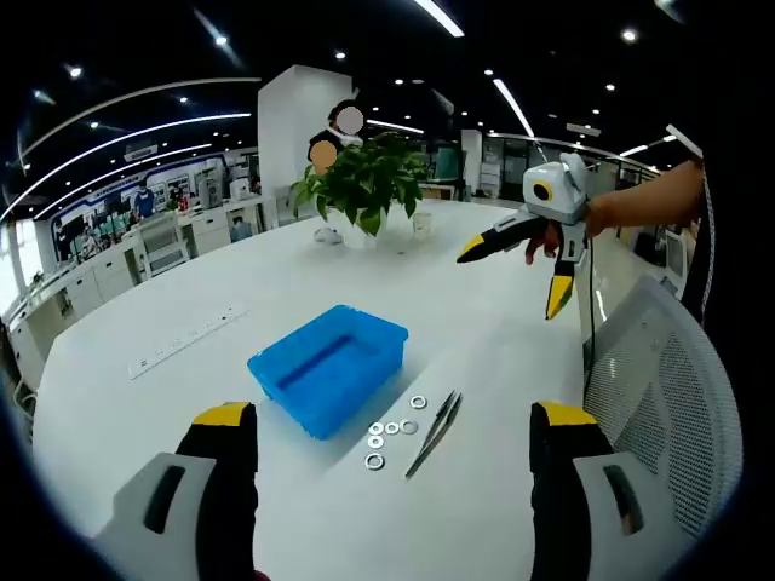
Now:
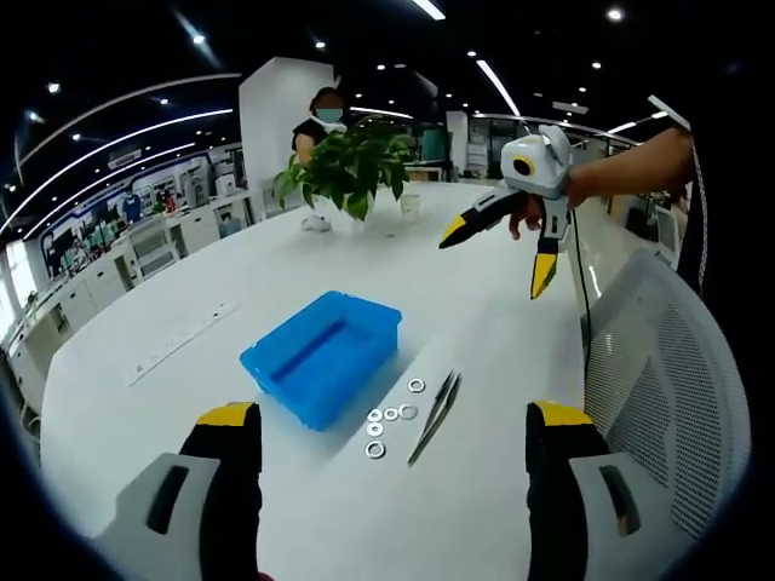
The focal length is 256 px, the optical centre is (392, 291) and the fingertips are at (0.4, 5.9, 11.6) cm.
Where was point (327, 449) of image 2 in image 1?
[328, 458]
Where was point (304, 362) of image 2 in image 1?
[310, 372]
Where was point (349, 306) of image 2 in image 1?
[357, 321]
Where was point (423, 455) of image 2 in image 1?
[421, 469]
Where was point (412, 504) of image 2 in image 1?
[407, 514]
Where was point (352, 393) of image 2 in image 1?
[356, 406]
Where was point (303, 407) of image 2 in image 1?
[306, 415]
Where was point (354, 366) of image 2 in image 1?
[359, 379]
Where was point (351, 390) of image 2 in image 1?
[355, 402]
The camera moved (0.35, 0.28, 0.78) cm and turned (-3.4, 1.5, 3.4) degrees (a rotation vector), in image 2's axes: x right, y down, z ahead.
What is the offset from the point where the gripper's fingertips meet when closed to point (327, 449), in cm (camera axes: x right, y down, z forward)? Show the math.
Same point in image 1: (328, 458)
Lens distortion: too large to triangulate
Depth ≈ 20.7 cm
Right of the camera ≈ -6.3 cm
Down from the camera ≈ 15.3 cm
From the fingertips = (right, down, depth) - fingertips = (-6.3, 15.3, 20.7) - (0.4, 5.9, 11.6) = (-6.7, 9.4, 9.1) cm
Would closing now pinch that exact spot? no
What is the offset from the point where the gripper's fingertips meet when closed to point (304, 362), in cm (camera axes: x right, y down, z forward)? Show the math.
Same point in image 1: (310, 372)
Lens distortion: small
Without the rotation = (310, 372) rotated by (3.4, -1.5, -3.4) degrees = (309, 361)
Parallax in x = 309 - 304 = 5 px, too small to triangulate
Depth ≈ 30.6 cm
Right of the camera ≈ -11.3 cm
Down from the camera ≈ 9.1 cm
From the fingertips = (right, down, depth) - fingertips = (-11.3, 9.1, 30.6) - (0.4, 5.9, 11.6) = (-11.7, 3.2, 19.0) cm
Would closing now pinch that exact spot? no
